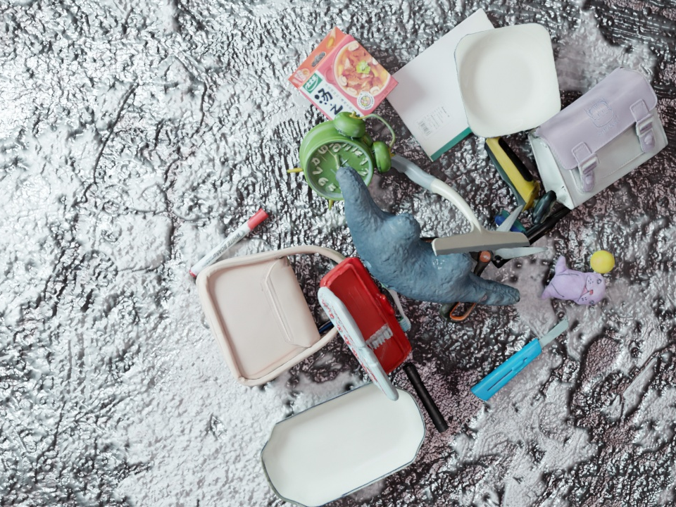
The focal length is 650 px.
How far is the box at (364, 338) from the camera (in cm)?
97.2
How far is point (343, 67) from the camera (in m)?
0.95
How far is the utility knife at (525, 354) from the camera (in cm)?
110.7
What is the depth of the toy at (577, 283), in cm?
109.9
